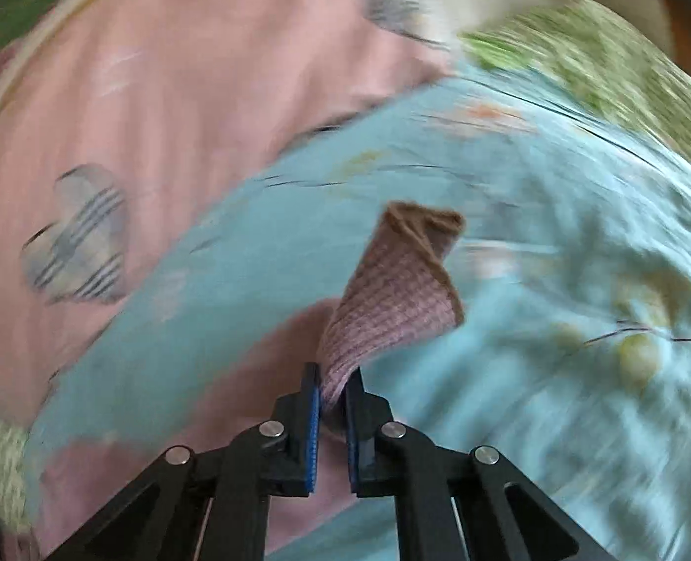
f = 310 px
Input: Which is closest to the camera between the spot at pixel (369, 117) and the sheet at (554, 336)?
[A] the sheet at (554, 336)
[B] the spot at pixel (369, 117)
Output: A
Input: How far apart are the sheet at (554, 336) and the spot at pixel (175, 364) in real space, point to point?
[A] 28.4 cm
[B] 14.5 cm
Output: A
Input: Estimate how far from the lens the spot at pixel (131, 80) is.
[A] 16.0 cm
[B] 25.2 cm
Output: B
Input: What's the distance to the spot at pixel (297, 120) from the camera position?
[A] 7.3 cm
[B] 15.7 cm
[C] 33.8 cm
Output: C
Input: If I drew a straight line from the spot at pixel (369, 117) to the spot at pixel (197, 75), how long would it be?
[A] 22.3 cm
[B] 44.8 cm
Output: A
